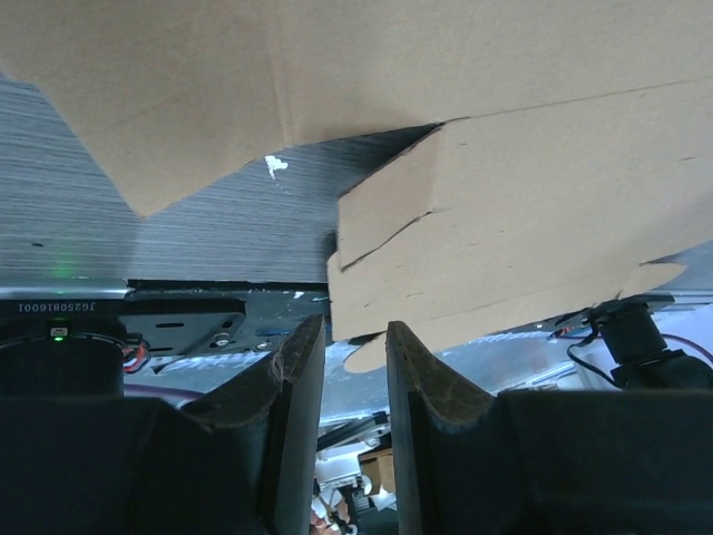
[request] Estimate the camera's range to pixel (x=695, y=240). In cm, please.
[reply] 39.9cm
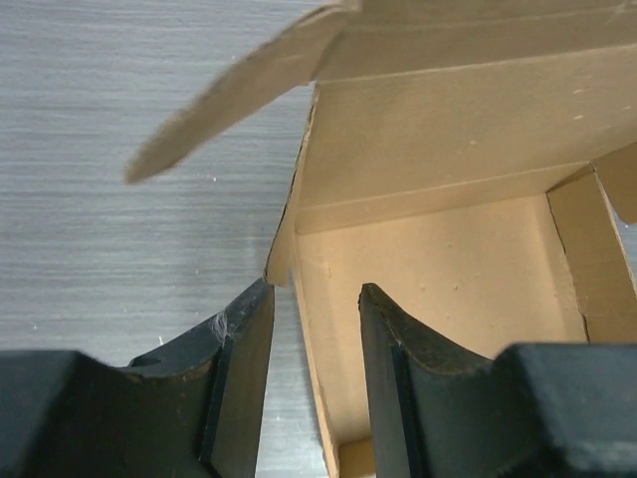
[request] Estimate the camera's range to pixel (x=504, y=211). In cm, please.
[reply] 36.1cm
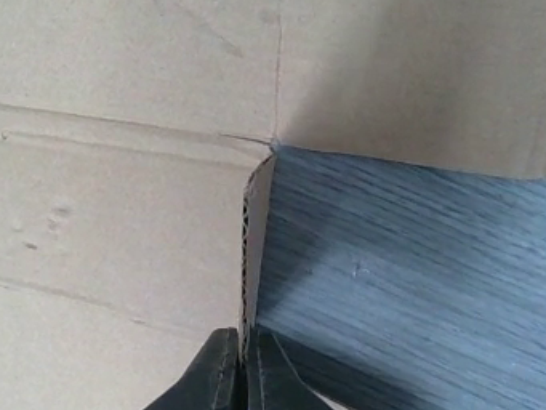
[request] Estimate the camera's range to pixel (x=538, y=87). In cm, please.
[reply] 13.9cm
